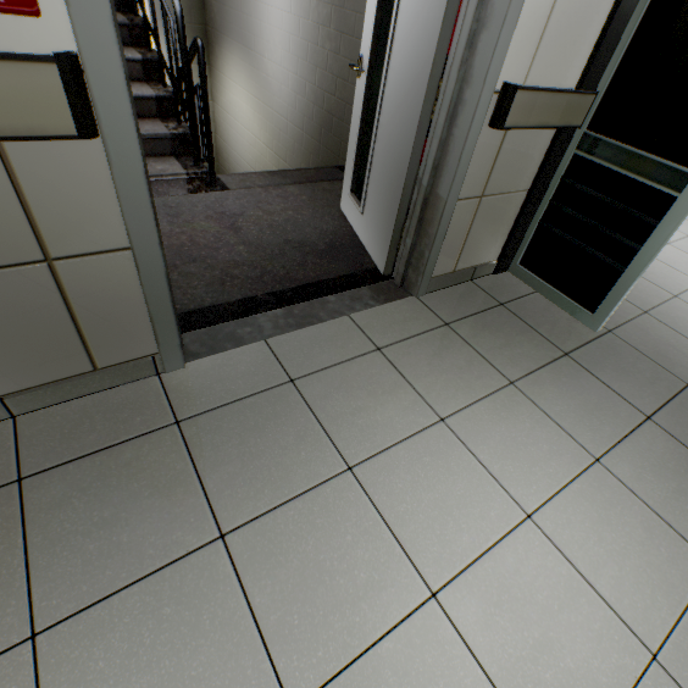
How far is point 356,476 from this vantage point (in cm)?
151

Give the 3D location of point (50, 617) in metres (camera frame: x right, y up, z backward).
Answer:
(-0.80, -0.75, -1.10)

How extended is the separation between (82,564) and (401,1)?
271 centimetres

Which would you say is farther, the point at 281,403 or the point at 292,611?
the point at 281,403

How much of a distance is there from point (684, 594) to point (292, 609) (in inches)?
53.8

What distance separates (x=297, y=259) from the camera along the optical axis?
2.56m

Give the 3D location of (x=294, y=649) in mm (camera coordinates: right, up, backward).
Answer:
(-137, -857, -1104)

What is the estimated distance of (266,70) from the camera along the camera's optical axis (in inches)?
190

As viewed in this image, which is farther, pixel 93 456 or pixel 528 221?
pixel 528 221

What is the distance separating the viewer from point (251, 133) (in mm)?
5714

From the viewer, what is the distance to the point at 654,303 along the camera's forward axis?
2.78 m

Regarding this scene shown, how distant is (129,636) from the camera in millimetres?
1086

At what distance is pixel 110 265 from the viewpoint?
1349 mm

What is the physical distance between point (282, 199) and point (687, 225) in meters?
4.35

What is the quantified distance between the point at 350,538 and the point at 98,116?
57.6 inches

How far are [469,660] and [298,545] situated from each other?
0.60 meters

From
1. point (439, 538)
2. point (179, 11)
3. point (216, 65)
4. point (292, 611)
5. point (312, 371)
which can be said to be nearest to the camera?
point (292, 611)

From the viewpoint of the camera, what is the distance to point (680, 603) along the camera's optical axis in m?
1.31

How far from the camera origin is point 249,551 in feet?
4.17

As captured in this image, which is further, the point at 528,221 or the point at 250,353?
the point at 528,221

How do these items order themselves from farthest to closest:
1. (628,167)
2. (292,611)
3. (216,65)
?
(216,65) > (628,167) > (292,611)

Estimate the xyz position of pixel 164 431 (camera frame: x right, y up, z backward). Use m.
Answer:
(-0.70, -0.34, -1.54)

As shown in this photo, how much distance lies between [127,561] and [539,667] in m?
1.27
